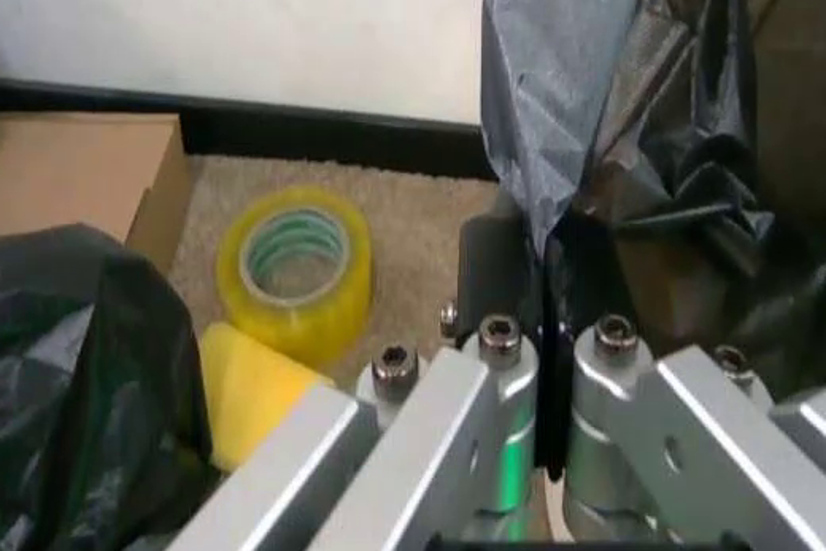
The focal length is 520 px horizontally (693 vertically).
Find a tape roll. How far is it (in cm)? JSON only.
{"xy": [308, 326], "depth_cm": 39.8}
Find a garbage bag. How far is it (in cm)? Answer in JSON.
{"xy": [92, 437], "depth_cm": 26.9}
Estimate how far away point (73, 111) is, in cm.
46.6
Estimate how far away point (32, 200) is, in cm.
40.2
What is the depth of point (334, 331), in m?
0.41
